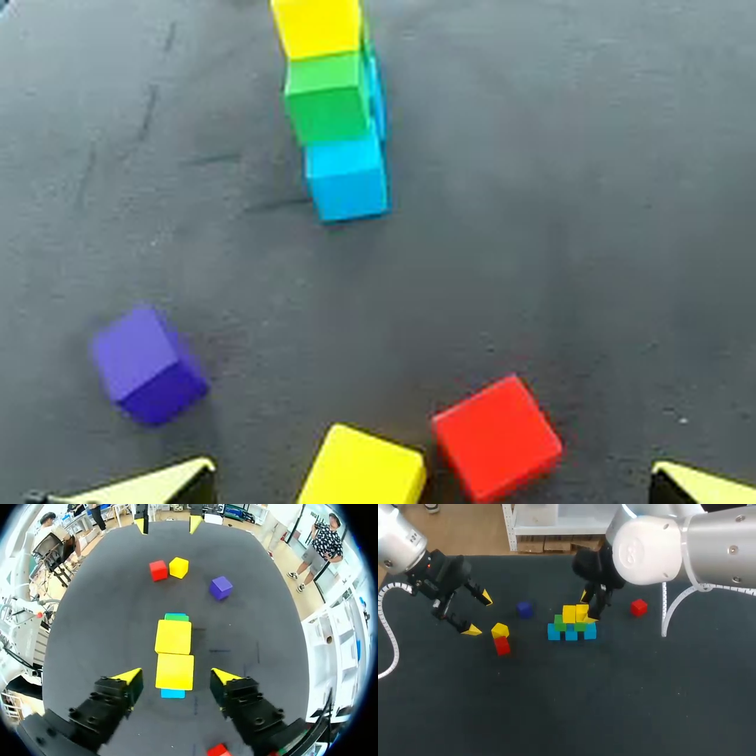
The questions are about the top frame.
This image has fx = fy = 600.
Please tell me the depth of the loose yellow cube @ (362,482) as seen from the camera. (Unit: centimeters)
~17.2 centimeters
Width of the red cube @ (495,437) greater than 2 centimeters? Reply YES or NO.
YES
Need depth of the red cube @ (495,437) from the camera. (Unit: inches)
~7.0 inches
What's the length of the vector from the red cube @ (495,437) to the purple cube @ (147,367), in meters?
~0.125 meters
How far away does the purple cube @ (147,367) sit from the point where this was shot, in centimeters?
~19.6 centimeters
